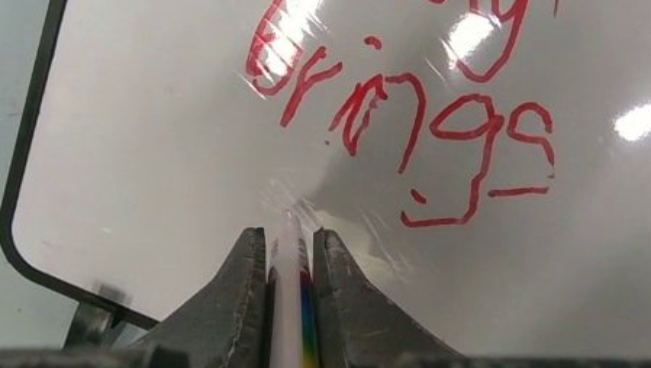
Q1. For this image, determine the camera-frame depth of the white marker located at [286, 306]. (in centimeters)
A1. It's about 10.8 centimeters away.

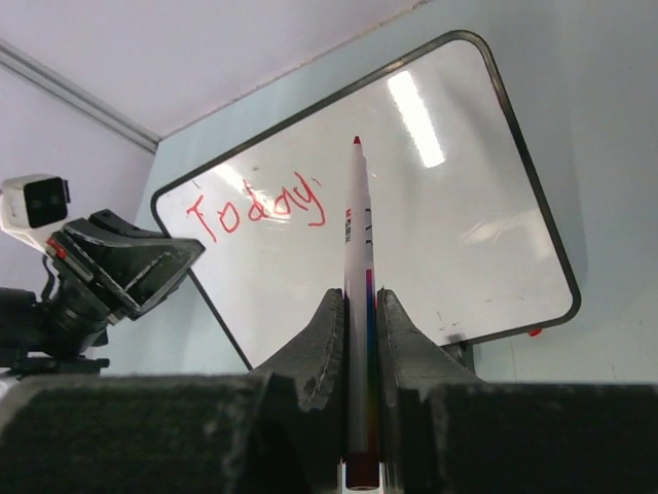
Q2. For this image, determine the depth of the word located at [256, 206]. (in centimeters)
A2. It's about 35.7 centimeters away.

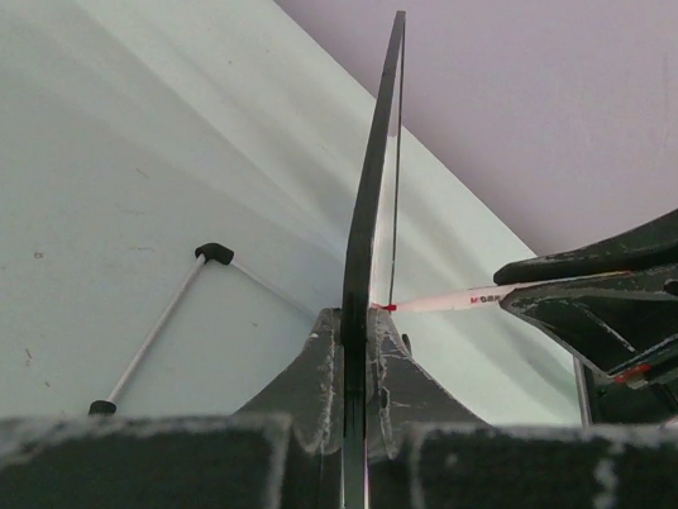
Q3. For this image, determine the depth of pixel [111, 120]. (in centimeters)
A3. It's about 38.0 centimeters away.

